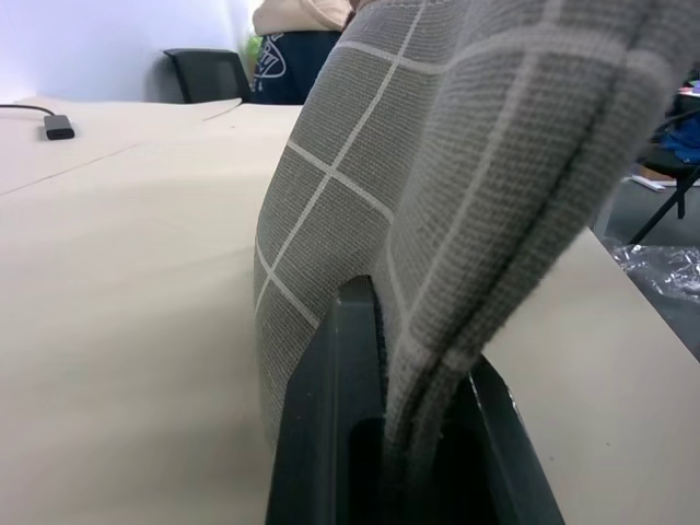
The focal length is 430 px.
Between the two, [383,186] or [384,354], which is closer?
[384,354]

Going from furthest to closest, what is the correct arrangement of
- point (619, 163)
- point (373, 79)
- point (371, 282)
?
1. point (373, 79)
2. point (371, 282)
3. point (619, 163)

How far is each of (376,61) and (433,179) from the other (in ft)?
0.210

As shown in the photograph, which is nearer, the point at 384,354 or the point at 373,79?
the point at 384,354

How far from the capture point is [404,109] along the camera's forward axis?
0.327ft

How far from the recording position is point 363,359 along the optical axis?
0.208ft

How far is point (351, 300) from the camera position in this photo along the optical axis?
7.4 cm

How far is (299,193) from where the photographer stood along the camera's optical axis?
12.3 cm

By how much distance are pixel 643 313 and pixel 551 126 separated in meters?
0.179

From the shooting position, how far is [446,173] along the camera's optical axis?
63 millimetres

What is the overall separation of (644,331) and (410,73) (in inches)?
6.15

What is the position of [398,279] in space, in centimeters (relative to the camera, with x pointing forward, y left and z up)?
(6.8, -0.8, -0.2)

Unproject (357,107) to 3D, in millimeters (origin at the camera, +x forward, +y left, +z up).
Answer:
(115, -2, 42)

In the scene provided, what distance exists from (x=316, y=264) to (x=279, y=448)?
54 millimetres

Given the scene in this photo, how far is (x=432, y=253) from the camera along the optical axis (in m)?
0.061

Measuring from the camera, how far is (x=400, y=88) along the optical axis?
10.3cm

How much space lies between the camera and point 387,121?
0.339 ft

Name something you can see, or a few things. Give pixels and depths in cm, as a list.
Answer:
- grey grid fabric (436,220): 6.3 cm
